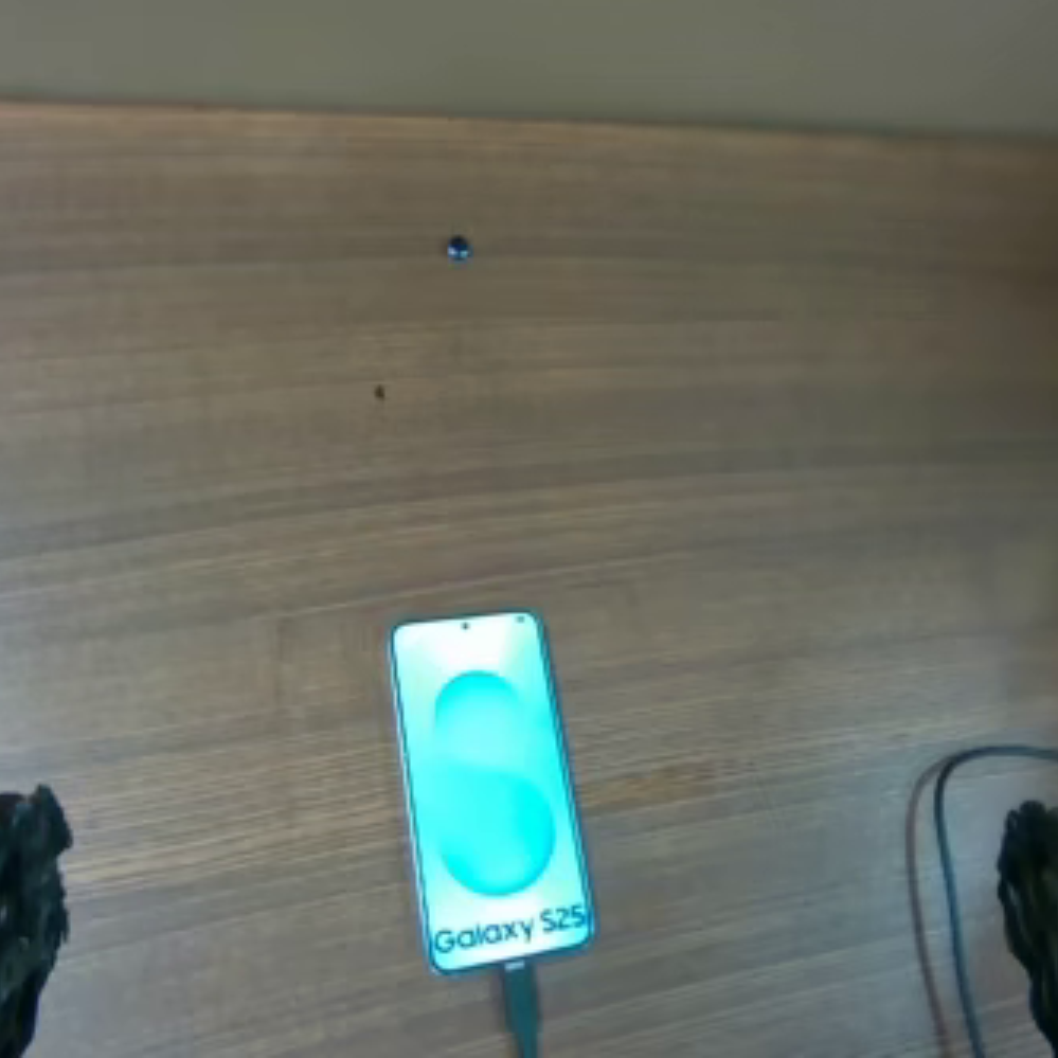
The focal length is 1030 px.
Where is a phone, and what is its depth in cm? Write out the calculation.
Location: (497, 849)
Edges: (459, 618), (514, 956)
Apparent size = √((514 - 459)² + (956 - 618)²) = 342 px
True size ≈ 14.2 cm
Depth = focal length × true size / apparent size = 1030 × 14.2 / 342 = 42.8 cm
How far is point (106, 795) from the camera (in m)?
0.405
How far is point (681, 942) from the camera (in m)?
0.442
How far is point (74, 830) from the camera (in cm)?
39.7
